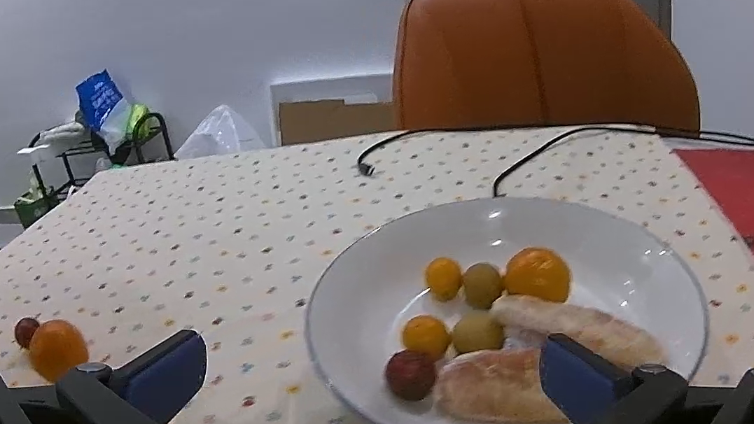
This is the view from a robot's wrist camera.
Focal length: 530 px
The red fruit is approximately 25 mm in width.
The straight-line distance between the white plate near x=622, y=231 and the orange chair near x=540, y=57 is 477 mm.
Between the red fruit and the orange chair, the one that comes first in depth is the red fruit.
